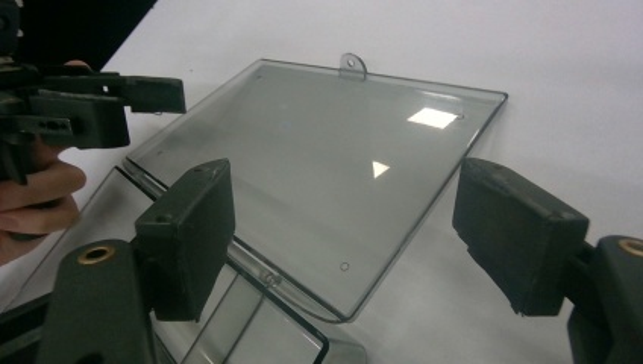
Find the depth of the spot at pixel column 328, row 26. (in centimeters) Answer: 24.5cm
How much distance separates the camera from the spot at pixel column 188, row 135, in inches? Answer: 10.4in
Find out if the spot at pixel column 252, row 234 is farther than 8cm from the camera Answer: yes
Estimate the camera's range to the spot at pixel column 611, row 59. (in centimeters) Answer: 13.9cm
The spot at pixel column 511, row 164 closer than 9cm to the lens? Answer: no
